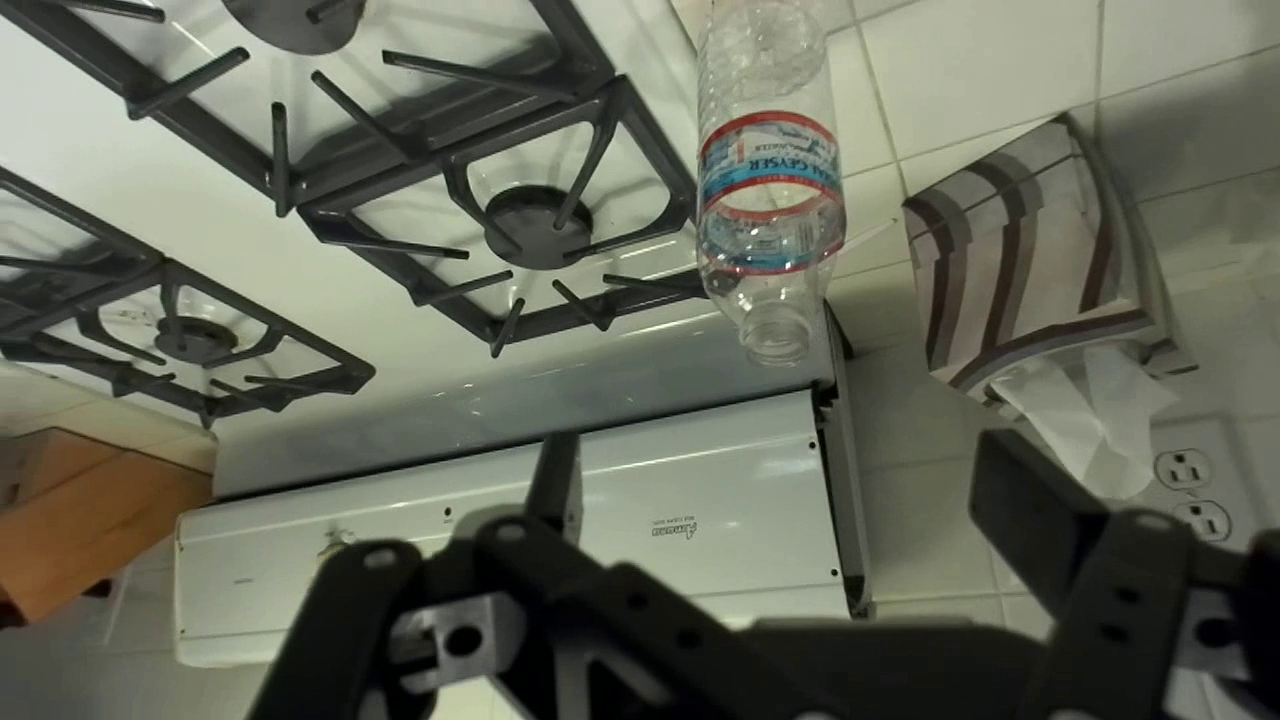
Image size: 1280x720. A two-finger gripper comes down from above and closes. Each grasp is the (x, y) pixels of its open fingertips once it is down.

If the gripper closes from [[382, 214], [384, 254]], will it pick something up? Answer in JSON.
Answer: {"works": true}

